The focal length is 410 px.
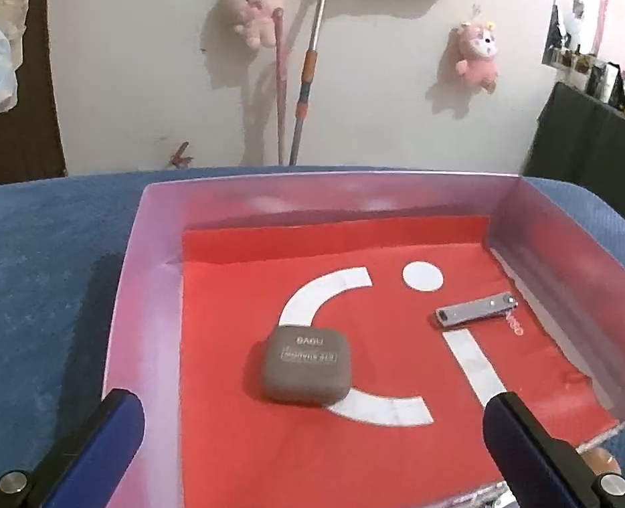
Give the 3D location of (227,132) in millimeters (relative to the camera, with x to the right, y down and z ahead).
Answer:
(-289, -414, 1347)

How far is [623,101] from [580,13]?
382 mm

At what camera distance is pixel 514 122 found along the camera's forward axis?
4.685ft

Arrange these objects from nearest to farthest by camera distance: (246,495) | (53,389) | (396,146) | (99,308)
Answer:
(246,495)
(53,389)
(99,308)
(396,146)

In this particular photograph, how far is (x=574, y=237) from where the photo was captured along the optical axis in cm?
27.6

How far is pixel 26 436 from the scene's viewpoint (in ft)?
0.56

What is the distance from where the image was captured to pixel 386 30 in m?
1.18

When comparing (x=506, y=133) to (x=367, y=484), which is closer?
(x=367, y=484)

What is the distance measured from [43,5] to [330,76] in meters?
0.98

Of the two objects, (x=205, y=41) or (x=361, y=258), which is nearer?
(x=361, y=258)

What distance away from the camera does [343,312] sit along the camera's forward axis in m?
0.28

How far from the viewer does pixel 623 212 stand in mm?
1053

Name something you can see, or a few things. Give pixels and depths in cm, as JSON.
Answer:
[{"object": "grey case", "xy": [306, 363], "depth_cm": 21.6}, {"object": "metal nail clipper", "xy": [476, 310], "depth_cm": 27.5}]

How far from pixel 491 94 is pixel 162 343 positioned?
4.896 ft

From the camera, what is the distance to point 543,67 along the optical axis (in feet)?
4.26

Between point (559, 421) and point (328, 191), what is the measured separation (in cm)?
22.5

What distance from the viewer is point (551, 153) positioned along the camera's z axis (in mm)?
1394

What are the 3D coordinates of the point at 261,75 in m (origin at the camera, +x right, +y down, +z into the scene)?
(-0.161, -0.577, 1.239)
